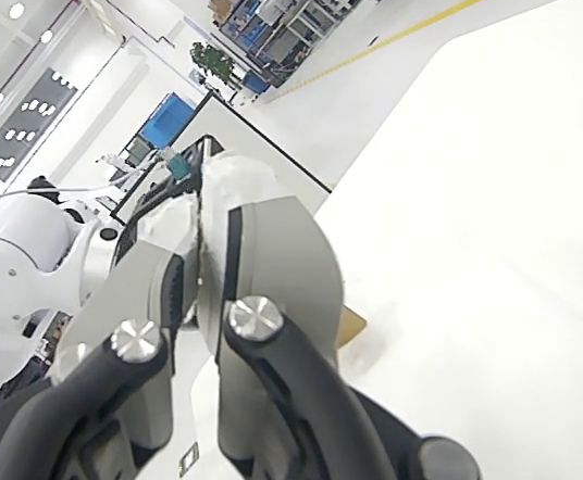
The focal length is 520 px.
<question>Looking at this photo, what's the depth of pixel column 500, row 177?</question>
<answer>~456mm.</answer>
<question>What's nearer the camera in this picture, pixel column 57, row 241 or pixel column 448, row 168?</question>
<answer>Pixel column 57, row 241.</answer>
<question>What distance separates pixel column 520, row 139 from the camera?</question>
<answer>~468mm.</answer>
<question>So how far away from us is pixel column 467, row 386 in this picture?</question>
<answer>~341mm.</answer>
<question>Not the pixel distance, the real one: how far is pixel column 448, row 168 from pixel column 508, row 179?</question>
<answer>~92mm.</answer>
<question>What's the as-the-crow-flies distance from pixel column 57, row 241 to pixel column 520, row 139?</question>
<answer>~390mm.</answer>
<question>Distance between pixel column 500, row 177 and pixel column 467, row 386 please</question>
<answer>~189mm.</answer>
<question>What's the distance to pixel column 508, row 179 from the camera position?</question>
<answer>~446mm.</answer>
